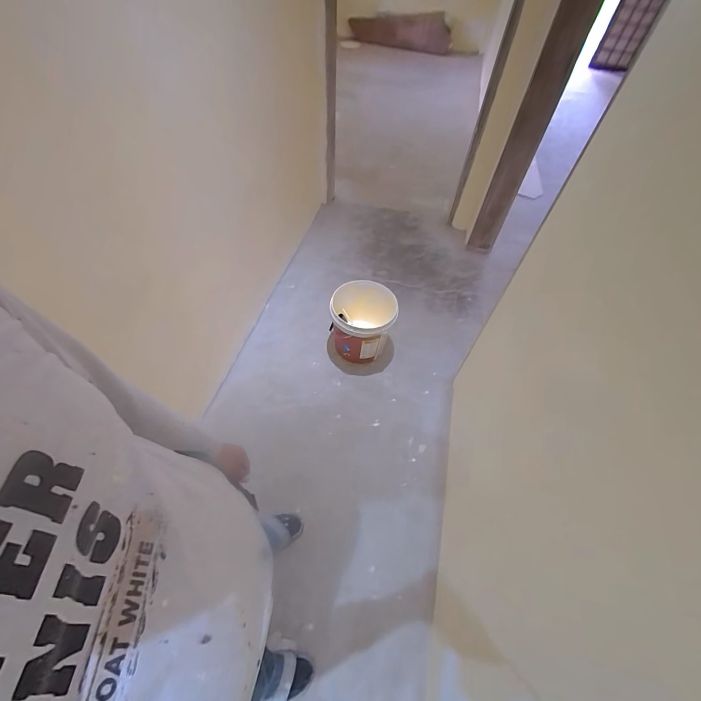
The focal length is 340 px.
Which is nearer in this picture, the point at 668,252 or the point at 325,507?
the point at 668,252

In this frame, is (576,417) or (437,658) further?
(576,417)

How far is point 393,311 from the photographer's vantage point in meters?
1.44

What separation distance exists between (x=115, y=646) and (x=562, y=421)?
160.0 centimetres

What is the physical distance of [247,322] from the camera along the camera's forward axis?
1.64 m

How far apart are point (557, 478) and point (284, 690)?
4.015 ft

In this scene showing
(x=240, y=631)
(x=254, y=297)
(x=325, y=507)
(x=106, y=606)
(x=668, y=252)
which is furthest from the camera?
(x=254, y=297)

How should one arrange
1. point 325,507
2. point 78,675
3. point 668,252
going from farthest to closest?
point 325,507 → point 668,252 → point 78,675

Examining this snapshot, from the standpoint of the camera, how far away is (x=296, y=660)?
1.05 m

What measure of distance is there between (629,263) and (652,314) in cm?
21.6

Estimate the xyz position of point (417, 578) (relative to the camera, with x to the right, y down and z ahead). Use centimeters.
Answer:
(22.8, 77.7, 117.2)

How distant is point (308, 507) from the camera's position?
4.374ft

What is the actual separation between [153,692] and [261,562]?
0.13 meters

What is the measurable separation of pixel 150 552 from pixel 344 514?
1.20 metres

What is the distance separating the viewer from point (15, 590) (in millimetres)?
164

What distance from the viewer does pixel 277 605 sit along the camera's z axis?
1112 millimetres

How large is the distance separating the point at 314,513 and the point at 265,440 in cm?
37.7

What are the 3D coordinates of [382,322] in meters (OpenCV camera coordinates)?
(0.133, -0.118, 1.451)

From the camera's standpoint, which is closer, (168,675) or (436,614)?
(168,675)

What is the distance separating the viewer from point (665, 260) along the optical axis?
1.03 meters

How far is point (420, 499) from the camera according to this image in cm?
135.0

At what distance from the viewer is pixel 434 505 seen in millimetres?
1329

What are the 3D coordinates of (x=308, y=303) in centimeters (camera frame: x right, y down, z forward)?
(-23.1, -26.0, 189.3)
